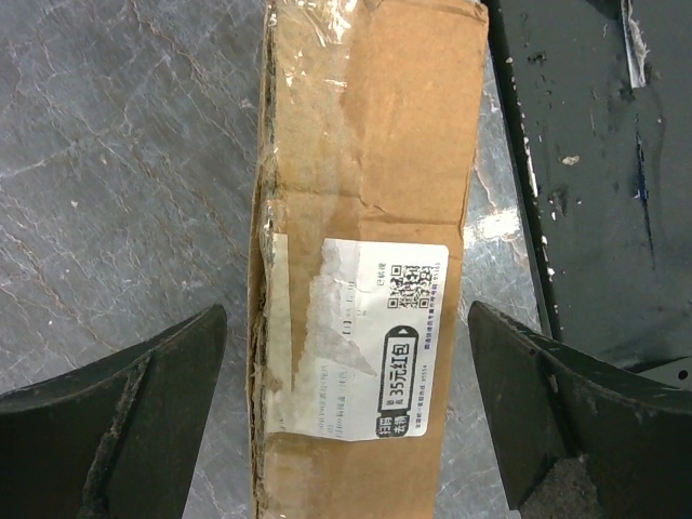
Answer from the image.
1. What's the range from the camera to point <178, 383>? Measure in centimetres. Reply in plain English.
The camera is separated from point <178, 383> by 11.1 cm.
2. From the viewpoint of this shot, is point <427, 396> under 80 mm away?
No.
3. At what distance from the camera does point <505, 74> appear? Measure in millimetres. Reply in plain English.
The distance from the camera to point <505, 74> is 214 mm.
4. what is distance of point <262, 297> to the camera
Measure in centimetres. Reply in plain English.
The z-distance from the camera to point <262, 297> is 15.2 cm.
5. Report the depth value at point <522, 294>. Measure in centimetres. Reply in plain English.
From the viewpoint of this photo, point <522, 294> is 23.9 cm away.
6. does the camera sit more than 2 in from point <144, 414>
Yes.
